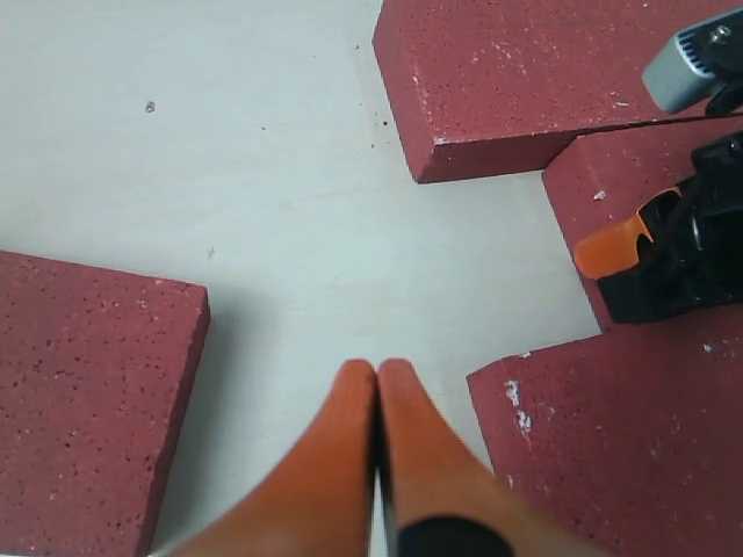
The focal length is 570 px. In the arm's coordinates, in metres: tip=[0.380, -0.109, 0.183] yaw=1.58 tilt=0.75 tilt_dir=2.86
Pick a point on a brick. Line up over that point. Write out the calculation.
Brick: at (101, 345)
Spot straight below the gripper: (276, 441)
Error right in the image ≈ -0.083 m
Error up in the image ≈ 0.038 m
Image right, in the arm's axes = (cos(yaw), sin(yaw)) = (cos(1.58), sin(1.58)) = (-0.009, 1.000)
Image up, in the arm's axes = (-sin(yaw), cos(yaw)) = (-1.000, -0.009)
Move = error right × image right + error up × image up = -0.083 × (-0.009, 1.000) + 0.038 × (-1.000, -0.009) = (-0.037, -0.083) m
New position = tip + move = (0.380, -0.109) + (-0.037, -0.083) = (0.343, -0.192) m
Length of the move = √((-0.037)² + (-0.083)²) = 0.091 m
Lined up to begin with (within 0.02 m)? 0.091 ≥ 0.02, so no
